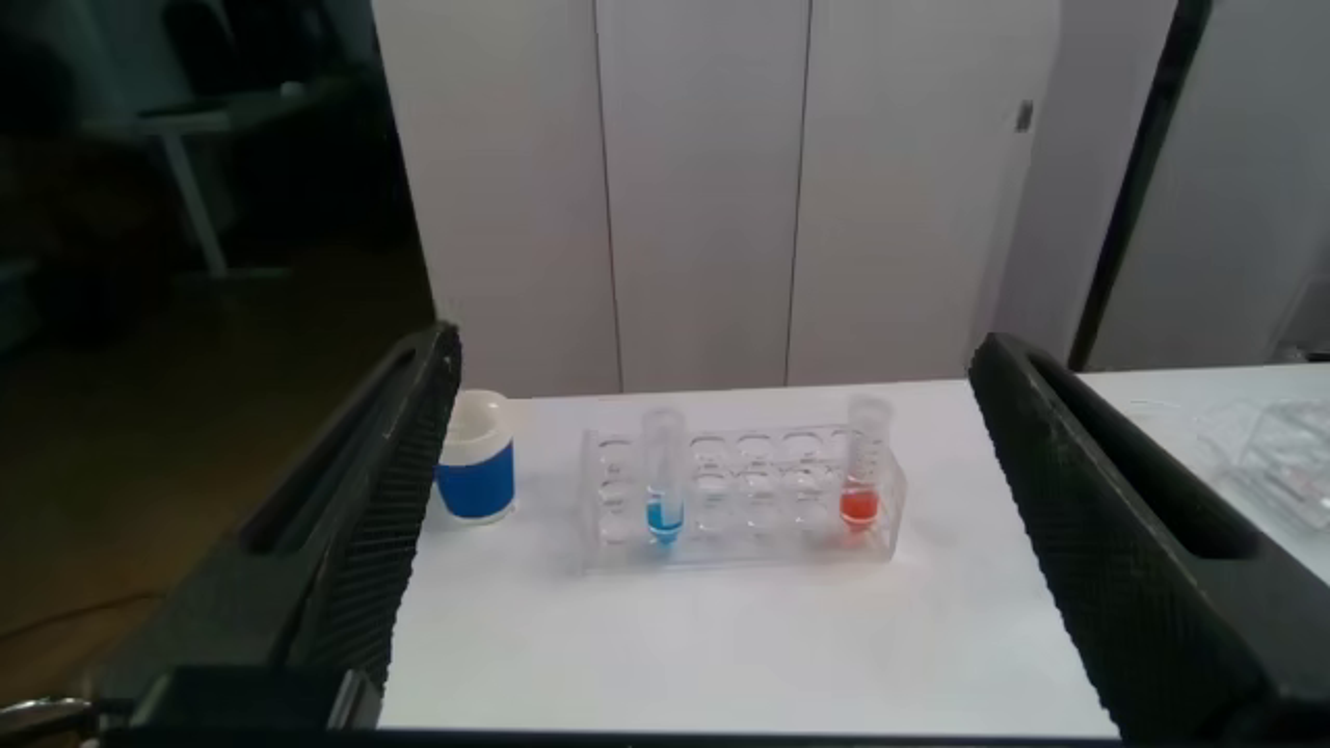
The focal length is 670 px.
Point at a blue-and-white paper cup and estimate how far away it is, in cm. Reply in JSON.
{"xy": [472, 474], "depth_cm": 52.8}
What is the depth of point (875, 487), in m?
0.49
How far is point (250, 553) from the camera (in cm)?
7.3
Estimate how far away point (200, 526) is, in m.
1.70
